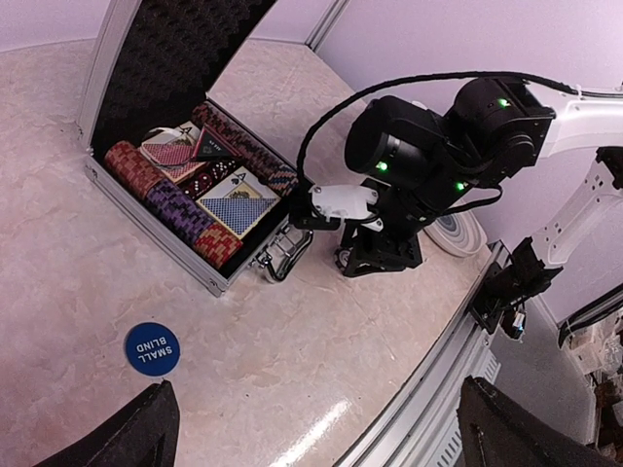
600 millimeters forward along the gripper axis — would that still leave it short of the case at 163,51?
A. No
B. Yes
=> A
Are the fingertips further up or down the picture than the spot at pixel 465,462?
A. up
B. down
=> A
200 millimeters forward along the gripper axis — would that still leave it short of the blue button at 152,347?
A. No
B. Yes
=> A
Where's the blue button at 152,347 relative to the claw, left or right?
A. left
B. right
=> A
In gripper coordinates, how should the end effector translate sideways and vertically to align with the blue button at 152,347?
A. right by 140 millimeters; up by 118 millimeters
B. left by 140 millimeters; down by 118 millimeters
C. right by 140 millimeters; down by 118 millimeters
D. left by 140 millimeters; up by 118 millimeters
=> B
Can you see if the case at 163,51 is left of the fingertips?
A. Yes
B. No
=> A
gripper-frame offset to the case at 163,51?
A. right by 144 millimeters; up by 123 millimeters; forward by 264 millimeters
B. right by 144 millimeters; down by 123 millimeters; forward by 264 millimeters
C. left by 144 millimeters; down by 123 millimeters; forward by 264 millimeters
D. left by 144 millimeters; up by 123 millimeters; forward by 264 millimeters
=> D
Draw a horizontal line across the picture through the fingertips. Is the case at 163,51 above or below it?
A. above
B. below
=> A
